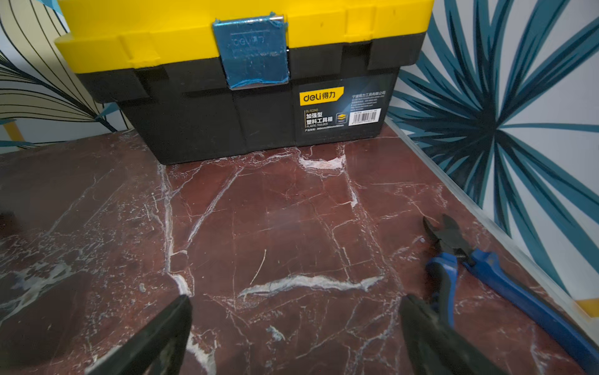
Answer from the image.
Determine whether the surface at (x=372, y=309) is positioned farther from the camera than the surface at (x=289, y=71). no
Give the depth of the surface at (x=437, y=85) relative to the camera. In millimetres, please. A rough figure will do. 310 mm
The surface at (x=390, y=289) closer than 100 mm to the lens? no
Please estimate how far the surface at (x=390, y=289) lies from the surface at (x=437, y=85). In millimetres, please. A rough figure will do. 284 mm
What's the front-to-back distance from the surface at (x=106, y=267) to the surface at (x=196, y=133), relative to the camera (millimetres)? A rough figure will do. 57 mm
